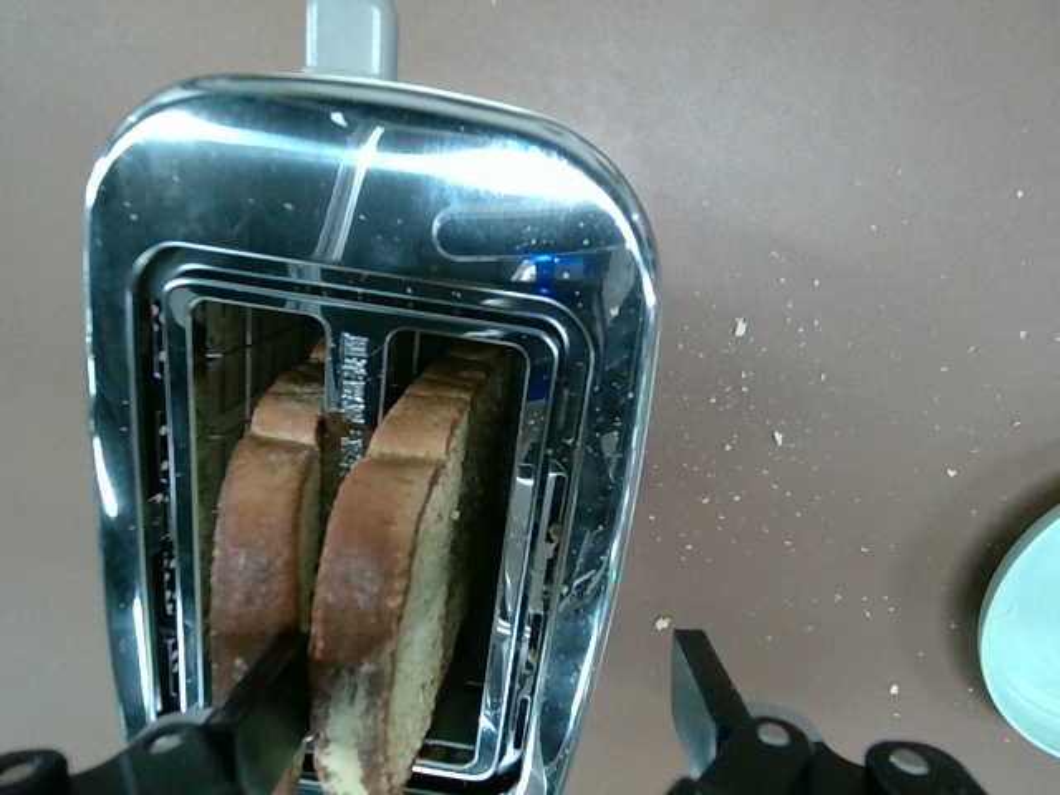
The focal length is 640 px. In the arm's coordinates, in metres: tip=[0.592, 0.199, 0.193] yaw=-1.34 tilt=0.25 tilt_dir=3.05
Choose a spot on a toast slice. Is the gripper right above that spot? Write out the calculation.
Toast slice: pixel (398, 563)
Going straight down, the gripper lands at: (504, 599)
Offset right in the picture ≈ -0.016 m
Offset up in the picture ≈ 0.038 m
Picture right, in the arm's axes = (cos(yaw), sin(yaw)) = (cos(-1.34), sin(-1.34)) = (0.229, -0.973)
Picture up, in the arm's axes = (-sin(yaw), cos(yaw)) = (0.973, 0.229)
Move = offset right · picture right + offset up · picture up = -0.016 · (0.229, -0.973) + 0.038 · (0.973, 0.229) = (0.033, 0.024) m
New position = tip + move = (0.592, 0.199) + (0.033, 0.024) = (0.625, 0.223) m
Length of the move = √(0.033² + 0.024²) = 0.041 m
Lined up (within 0.02 m)? 0.041 ≥ 0.02, so no
